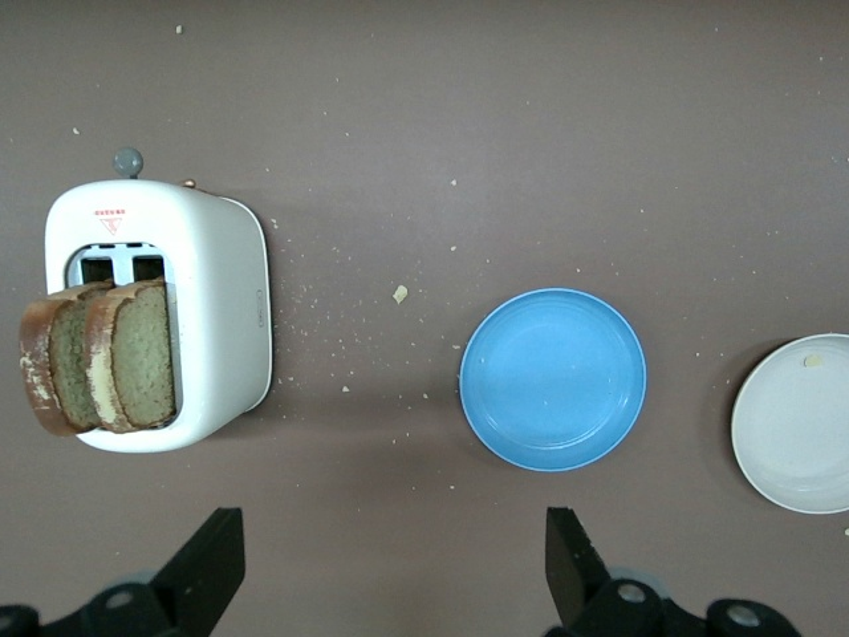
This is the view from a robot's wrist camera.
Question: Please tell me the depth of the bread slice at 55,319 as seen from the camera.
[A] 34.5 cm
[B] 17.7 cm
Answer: [A] 34.5 cm

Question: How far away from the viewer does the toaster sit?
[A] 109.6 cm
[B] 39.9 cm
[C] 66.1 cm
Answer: [B] 39.9 cm

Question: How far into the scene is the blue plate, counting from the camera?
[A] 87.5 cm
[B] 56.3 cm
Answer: [B] 56.3 cm

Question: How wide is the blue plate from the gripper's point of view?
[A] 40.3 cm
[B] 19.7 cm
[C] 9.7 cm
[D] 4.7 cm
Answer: [B] 19.7 cm

